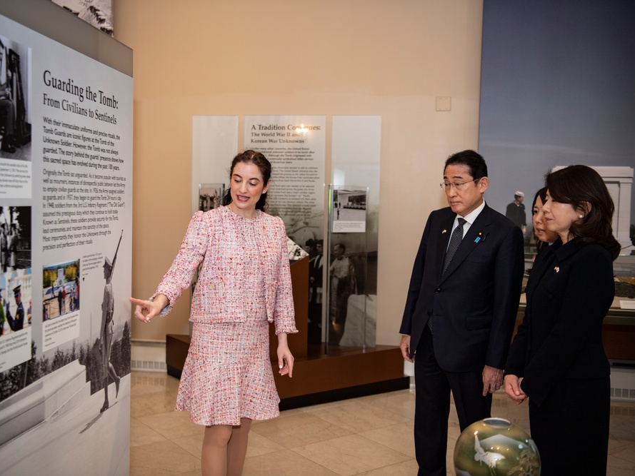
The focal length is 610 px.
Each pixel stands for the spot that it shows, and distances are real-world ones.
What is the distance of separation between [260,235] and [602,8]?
4298 millimetres

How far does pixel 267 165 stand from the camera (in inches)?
120

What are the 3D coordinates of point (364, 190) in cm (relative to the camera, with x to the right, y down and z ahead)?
(43, -44, 564)

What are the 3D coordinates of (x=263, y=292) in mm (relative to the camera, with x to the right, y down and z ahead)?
(-266, 265, 2974)

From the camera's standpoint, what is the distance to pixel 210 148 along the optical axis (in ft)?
19.8

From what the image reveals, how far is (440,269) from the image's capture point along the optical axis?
123 inches

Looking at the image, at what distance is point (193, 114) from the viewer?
616cm

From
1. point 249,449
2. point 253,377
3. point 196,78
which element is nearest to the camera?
point 253,377

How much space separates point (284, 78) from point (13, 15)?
13.5 feet

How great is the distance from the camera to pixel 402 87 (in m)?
5.87

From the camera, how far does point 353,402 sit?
533 centimetres

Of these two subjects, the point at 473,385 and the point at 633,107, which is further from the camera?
the point at 633,107

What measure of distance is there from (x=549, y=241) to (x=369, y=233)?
10.1 ft

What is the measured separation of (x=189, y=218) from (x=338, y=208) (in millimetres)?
1610

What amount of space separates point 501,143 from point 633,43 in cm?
141

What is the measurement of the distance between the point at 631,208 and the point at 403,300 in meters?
2.19

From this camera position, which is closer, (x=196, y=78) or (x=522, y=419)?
(x=522, y=419)

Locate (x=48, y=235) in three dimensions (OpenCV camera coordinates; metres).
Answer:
(-1.02, -0.01, 2.30)

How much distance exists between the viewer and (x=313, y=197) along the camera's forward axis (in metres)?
5.90

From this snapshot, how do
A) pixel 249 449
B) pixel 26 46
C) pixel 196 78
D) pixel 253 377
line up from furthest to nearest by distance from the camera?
pixel 196 78 → pixel 249 449 → pixel 253 377 → pixel 26 46

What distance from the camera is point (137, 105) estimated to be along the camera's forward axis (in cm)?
623

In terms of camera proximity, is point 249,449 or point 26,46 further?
point 249,449

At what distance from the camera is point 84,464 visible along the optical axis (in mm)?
2653
